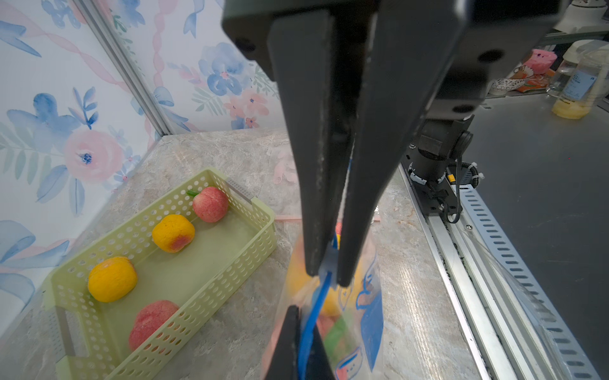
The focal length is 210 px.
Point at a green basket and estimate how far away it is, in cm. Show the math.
Position in the image: (195, 277)
Edge pixels: (119, 226), (193, 335)
Size in pixels = √((193 - 119)² + (335 - 226)²) = 132 px
Actual size ≈ 21.7 cm
Depth = focal length · actual size / size in pixels = 210 · 21.7 / 132 = 34.5 cm
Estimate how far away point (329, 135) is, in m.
0.06
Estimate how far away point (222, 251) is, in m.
0.40
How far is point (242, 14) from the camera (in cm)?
6.2
